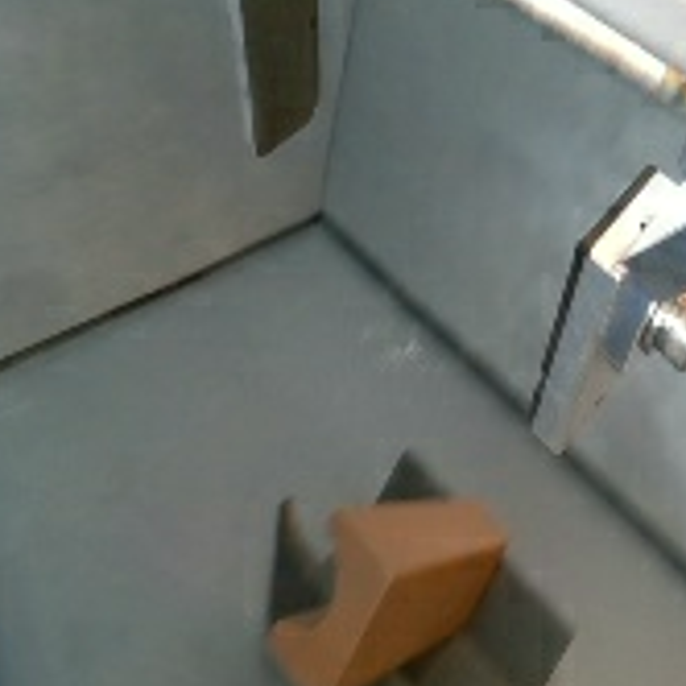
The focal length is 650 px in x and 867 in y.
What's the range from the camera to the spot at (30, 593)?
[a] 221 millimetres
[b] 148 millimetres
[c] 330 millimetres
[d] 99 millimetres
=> c
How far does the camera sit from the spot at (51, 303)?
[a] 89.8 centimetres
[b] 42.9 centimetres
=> b
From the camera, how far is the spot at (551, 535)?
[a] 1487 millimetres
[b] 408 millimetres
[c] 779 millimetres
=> b
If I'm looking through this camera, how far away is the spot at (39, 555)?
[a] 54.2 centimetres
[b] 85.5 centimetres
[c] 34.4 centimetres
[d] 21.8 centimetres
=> c
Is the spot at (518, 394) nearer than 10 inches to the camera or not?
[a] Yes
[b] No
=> b
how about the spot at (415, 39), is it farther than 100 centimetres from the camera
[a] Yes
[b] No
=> b
